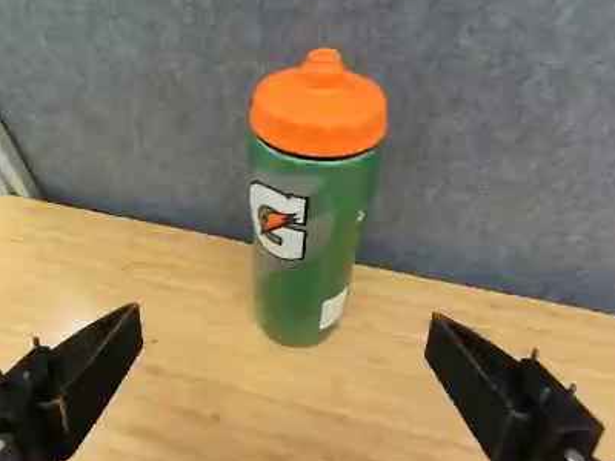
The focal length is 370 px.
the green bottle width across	6.7cm
